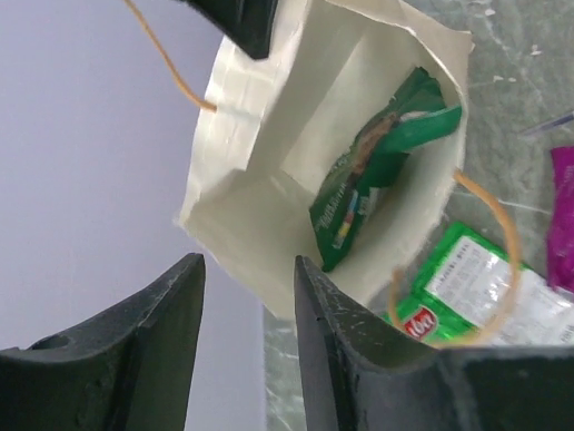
What's the 3D distance the spot at (x=495, y=257) to the spot at (x=461, y=271)? 3.7 centimeters
I'm wondering how far the spot at (x=258, y=360) is from the spot at (x=255, y=100). 49.9 centimeters
quick check: the spot at (x=495, y=257) or the spot at (x=258, y=360) closer to cam? the spot at (x=495, y=257)
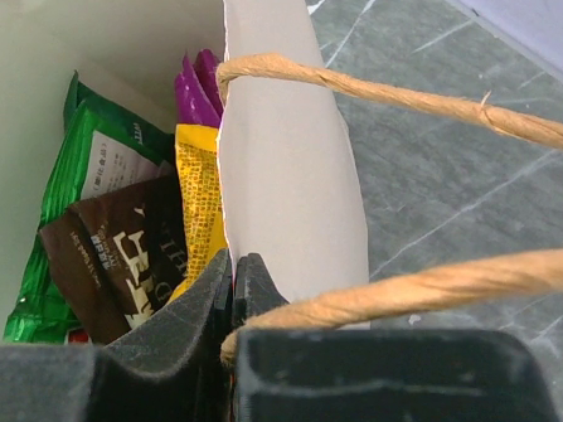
What's the 3D distance the spot at (x=522, y=185) to the spot at (x=43, y=144)? 38.4 centimeters
I'm wondering how far the spot at (x=476, y=132) is from the spot at (x=540, y=307). 15.9 centimeters
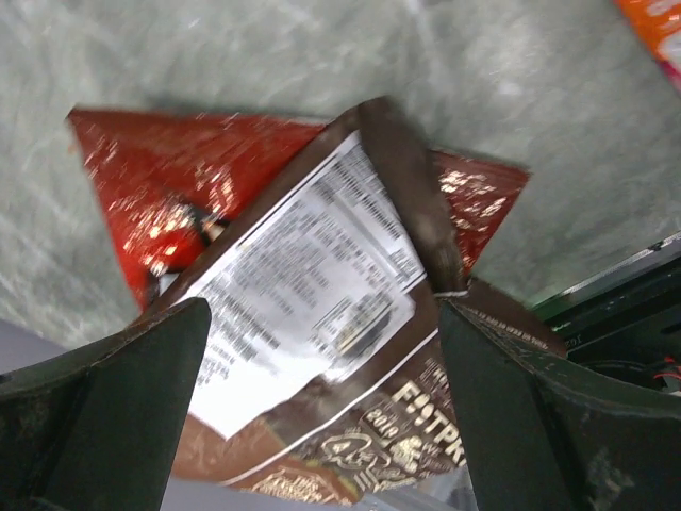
What's the 3D distance the spot at (x=417, y=425) to the spot at (x=391, y=439)? 1.4 centimeters
I'm wondering how far the spot at (x=540, y=324) is from the spot at (x=247, y=59). 18.4 centimeters
